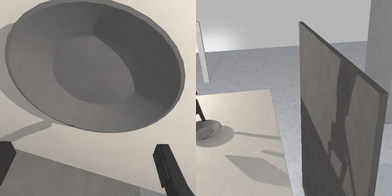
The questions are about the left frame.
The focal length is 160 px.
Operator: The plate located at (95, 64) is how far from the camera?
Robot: Roughly 150 millimetres from the viewpoint.
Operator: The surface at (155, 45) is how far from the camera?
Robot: Roughly 111 millimetres from the viewpoint.
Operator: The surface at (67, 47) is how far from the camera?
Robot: Roughly 140 millimetres from the viewpoint.
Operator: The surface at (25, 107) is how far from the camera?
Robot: Roughly 236 millimetres from the viewpoint.
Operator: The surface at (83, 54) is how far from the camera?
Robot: Roughly 143 millimetres from the viewpoint.
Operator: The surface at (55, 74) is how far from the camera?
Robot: Roughly 169 millimetres from the viewpoint.
